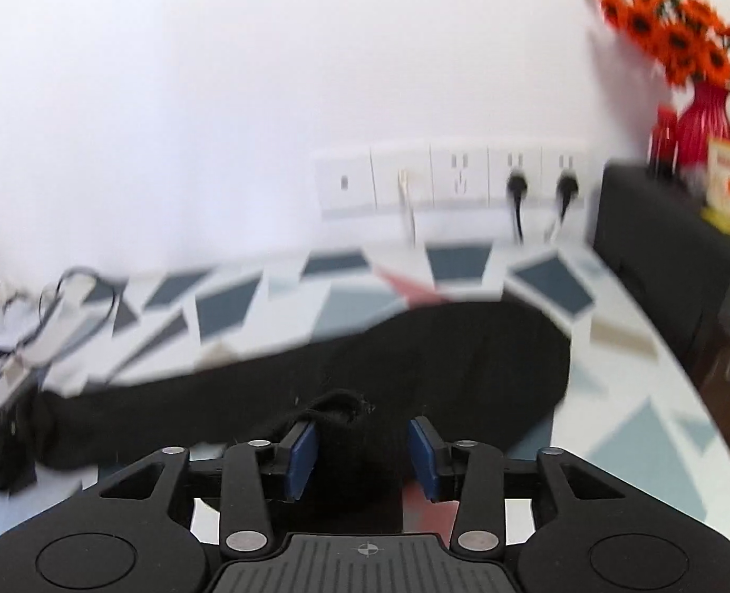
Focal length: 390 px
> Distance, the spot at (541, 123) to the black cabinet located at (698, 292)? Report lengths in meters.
0.329 m
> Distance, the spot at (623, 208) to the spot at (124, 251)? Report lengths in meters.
0.831 m
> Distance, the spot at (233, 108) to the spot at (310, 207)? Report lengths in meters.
0.199 m
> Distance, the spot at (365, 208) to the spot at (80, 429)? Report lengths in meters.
0.488 m
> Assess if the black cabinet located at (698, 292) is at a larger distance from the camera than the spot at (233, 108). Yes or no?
No
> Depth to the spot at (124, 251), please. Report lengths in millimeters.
645 mm
